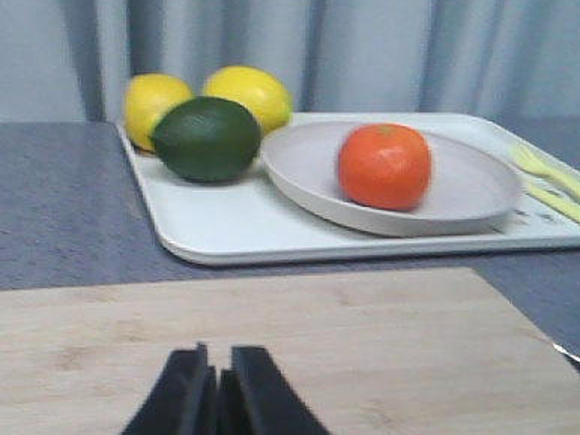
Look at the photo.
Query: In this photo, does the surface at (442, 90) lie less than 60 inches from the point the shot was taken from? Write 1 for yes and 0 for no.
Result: 1
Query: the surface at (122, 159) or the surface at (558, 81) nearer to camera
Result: surface at (122, 159)
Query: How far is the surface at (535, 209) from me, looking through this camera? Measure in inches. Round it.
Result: 24
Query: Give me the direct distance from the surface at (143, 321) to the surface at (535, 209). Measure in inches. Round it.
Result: 14
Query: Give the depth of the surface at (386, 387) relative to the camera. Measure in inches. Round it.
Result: 14
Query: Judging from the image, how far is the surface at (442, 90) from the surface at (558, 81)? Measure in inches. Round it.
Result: 6
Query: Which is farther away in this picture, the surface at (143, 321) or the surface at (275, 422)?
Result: surface at (143, 321)
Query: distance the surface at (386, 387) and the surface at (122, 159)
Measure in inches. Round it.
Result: 13
